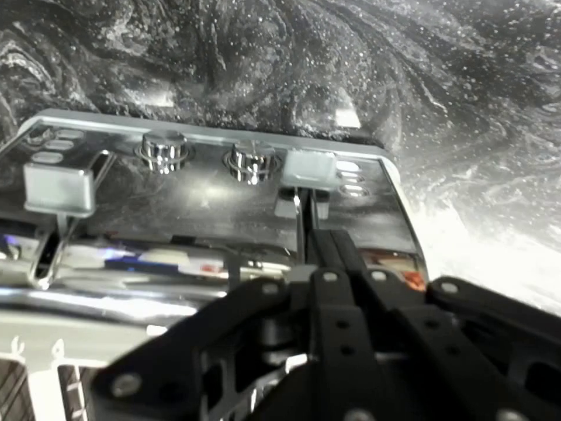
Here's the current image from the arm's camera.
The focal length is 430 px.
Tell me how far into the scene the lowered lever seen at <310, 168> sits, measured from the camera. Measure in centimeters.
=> approx. 27.4 centimeters
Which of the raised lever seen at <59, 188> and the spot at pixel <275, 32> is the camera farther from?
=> the spot at pixel <275, 32>
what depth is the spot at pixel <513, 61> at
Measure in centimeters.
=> approx. 30.5 centimeters
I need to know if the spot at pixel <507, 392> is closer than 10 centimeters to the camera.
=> yep
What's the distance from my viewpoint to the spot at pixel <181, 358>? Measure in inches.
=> approx. 3.6 inches
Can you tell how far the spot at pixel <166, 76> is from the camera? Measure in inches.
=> approx. 11.7 inches
